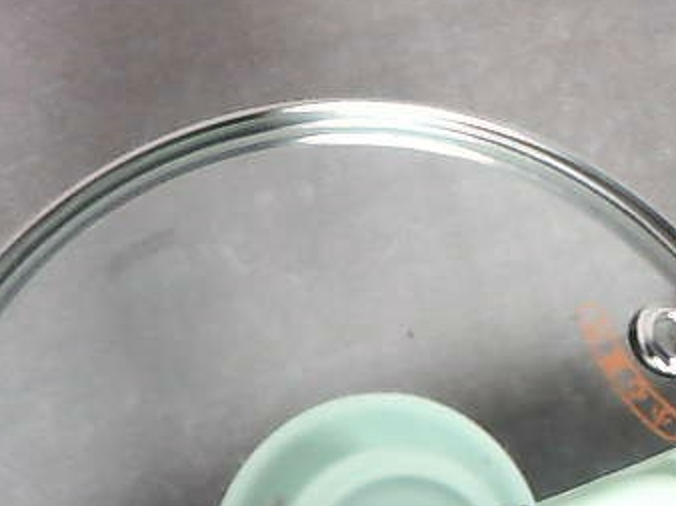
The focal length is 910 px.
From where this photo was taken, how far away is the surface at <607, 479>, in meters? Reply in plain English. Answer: It's 0.308 m away.
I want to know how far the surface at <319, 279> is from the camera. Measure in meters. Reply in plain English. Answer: It's 0.403 m away.
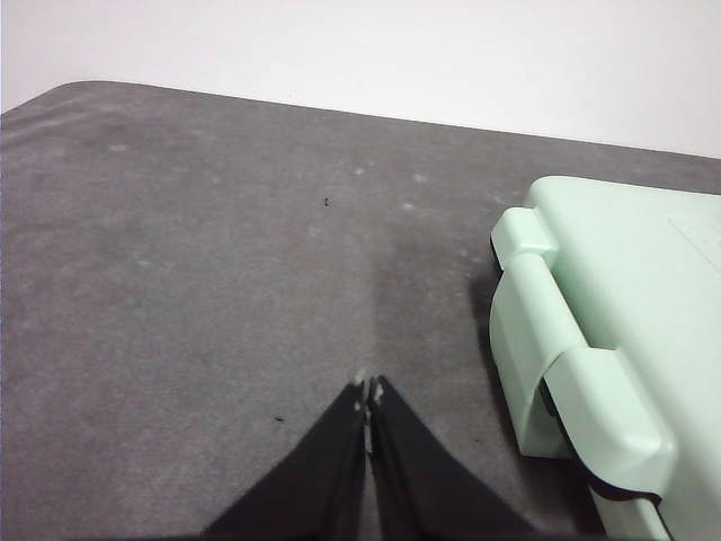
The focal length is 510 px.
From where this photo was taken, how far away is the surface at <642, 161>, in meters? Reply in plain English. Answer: It's 0.662 m away.
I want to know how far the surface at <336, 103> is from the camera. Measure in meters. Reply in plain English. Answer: It's 0.671 m away.
